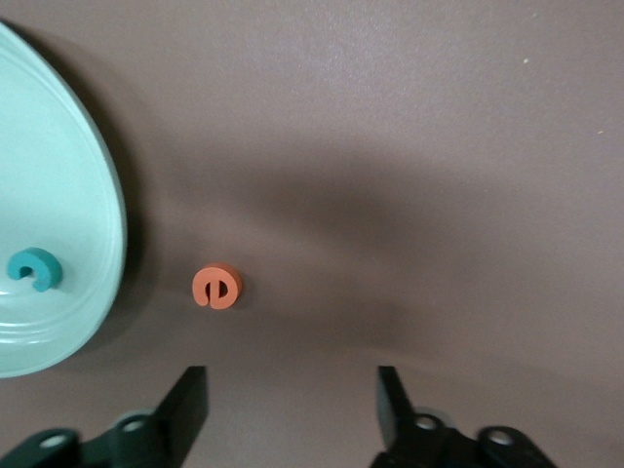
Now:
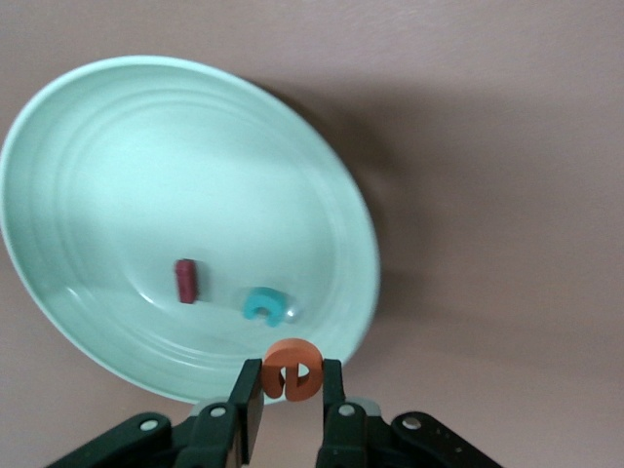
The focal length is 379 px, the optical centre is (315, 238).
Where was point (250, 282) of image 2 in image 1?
[25, 241]
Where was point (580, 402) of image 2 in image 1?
[349, 413]
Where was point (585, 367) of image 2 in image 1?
[350, 374]
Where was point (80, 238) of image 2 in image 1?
out of view
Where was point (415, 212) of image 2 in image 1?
[186, 189]
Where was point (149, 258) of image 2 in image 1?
out of view
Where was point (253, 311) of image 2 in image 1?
[19, 270]
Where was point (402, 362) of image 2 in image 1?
[179, 350]
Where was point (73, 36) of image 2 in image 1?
out of view
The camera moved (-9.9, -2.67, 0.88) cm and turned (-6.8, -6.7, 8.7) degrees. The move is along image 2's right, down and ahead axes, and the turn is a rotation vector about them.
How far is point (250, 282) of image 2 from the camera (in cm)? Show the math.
In image 1: (25, 241)
Lens distortion: small
Corrected for the turn = (25, 241) rotated by (6.8, 6.7, -8.7) degrees = (90, 235)
Disparity in x = 90 - 250 = -160 px
Pixels from centre = 90 - 315 = -225 px
Depth = (focal length · move right - pixels from centre · move ahead) / disparity = (379 · (-9.9) - (-225) · 0.88) / (-160) = (-3752.1 - (-198)) / (-160) = -3554.1 / (-160) = 22.2 cm
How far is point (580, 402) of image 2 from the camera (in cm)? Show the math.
In image 1: (349, 413)
Lens distortion: small
Corrected for the turn = (349, 413) rotated by (6.8, 6.7, -8.7) degrees = (414, 354)
Disparity in x = 414 - 580 = -166 px
Pixels from centre = 414 - 315 = 99 px
Depth = (focal length · move right - pixels from centre · move ahead) / disparity = (379 · (-9.9) - 99 · 0.88) / (-166) = (-3752.1 - 87.12) / (-166) = -3839.22 / (-166) = 23.1 cm
